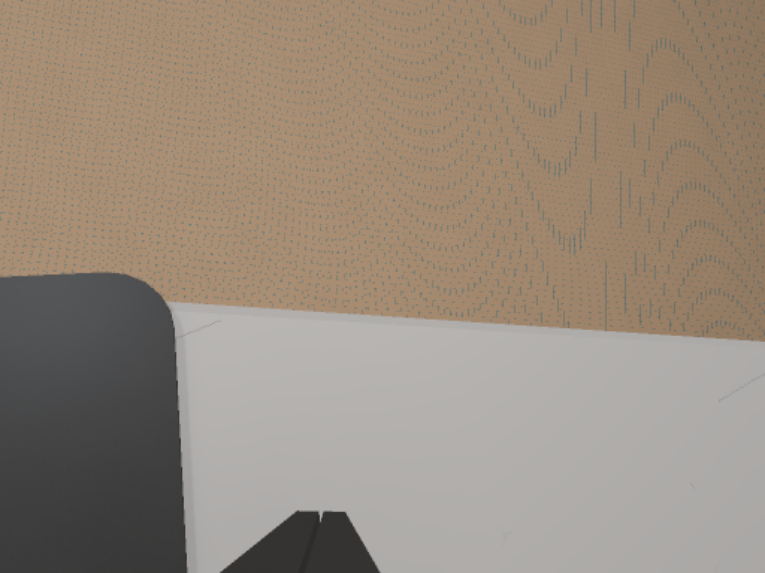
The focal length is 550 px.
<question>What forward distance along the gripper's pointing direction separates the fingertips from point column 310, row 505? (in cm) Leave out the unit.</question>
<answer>1.3</answer>
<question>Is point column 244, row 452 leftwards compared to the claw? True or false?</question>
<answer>True.</answer>
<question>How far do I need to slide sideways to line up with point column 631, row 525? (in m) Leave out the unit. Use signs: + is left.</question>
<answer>-0.074</answer>
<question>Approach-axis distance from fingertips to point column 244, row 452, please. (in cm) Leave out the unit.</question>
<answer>1.1</answer>
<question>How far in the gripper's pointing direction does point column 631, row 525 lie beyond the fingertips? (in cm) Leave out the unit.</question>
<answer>3.2</answer>
